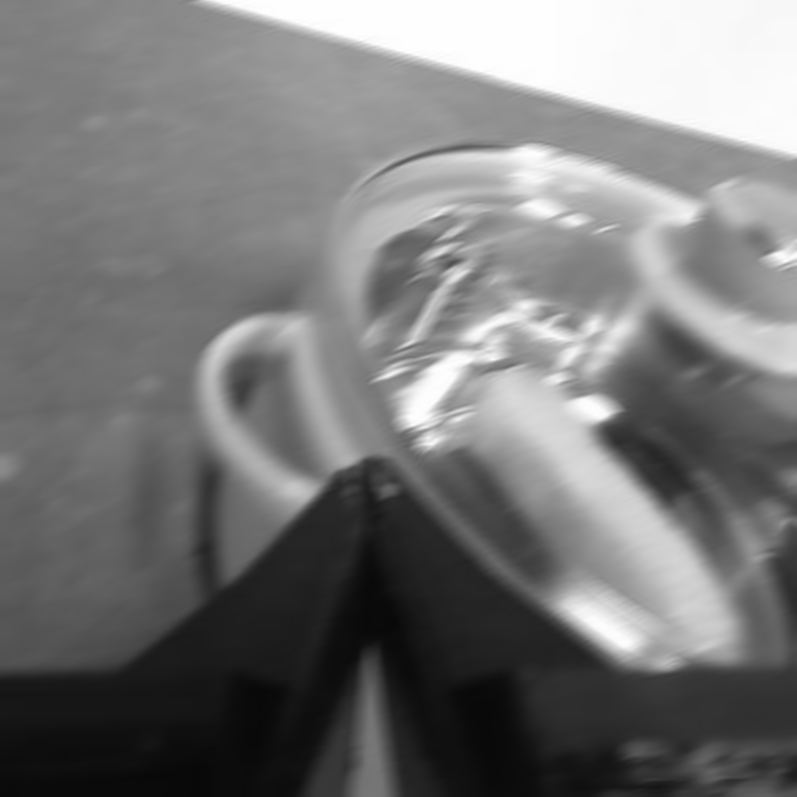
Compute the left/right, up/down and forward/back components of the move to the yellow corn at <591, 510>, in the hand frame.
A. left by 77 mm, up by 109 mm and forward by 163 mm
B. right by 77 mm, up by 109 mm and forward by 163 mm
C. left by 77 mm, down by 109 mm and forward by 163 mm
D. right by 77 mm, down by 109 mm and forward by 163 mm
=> D
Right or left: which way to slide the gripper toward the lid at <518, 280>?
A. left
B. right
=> B
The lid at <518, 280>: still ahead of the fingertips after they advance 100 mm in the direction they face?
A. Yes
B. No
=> A
